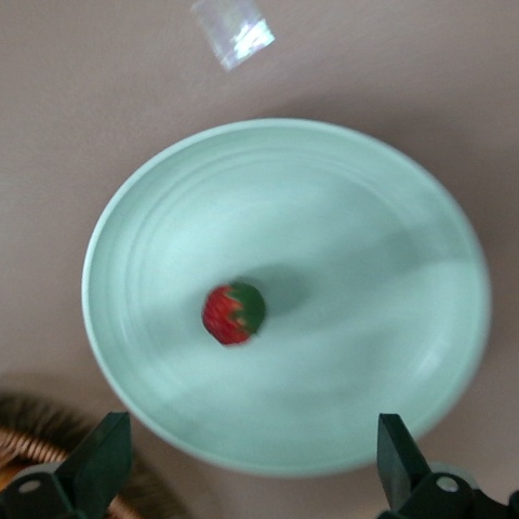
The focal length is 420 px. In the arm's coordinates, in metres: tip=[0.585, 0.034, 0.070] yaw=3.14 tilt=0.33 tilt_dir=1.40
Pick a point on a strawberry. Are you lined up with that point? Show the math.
Strawberry: pixel (234, 310)
Spot straight below the gripper: (270, 323)
Error right in the picture ≈ -0.015 m
Error up in the picture ≈ 0.020 m
Picture right, in the arm's axes = (cos(yaw), sin(yaw)) = (cos(3.14), sin(3.14)) = (-1.000, 0.002)
Picture up, in the arm's axes = (-sin(yaw), cos(yaw)) = (-0.002, -1.000)
Move = error right × picture right + error up × picture up = -0.015 × (-1.000, 0.002) + 0.020 × (-0.002, -1.000) = (0.015, -0.020) m
New position = tip + move = (0.585, 0.034) + (0.015, -0.020) = (0.600, 0.014) m
Distance to move = √(0.015² + (-0.020)²) = 0.025 m
Lined up (within 0.02 m)? 0.025 ≥ 0.02, so no
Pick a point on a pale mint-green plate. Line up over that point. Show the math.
Pale mint-green plate: pixel (361, 254)
Spot straight below the gripper: (270, 323)
Error right in the picture ≈ 0.048 m
Error up in the picture ≈ 0.040 m
Picture right, in the arm's axes = (cos(yaw), sin(yaw)) = (cos(3.14), sin(3.14)) = (-1.000, 0.002)
Picture up, in the arm's axes = (-sin(yaw), cos(yaw)) = (-0.002, -1.000)
Move = error right × picture right + error up × picture up = 0.048 × (-1.000, 0.002) + 0.040 × (-0.002, -1.000) = (-0.048, -0.040) m
New position = tip + move = (0.585, 0.034) + (-0.048, -0.040) = (0.537, -0.006) m
Distance to move = √((-0.048)² + (-0.040)²) = 0.062 m
Already lined up (within 0.02 m)? 0.062 ≥ 0.02, so no
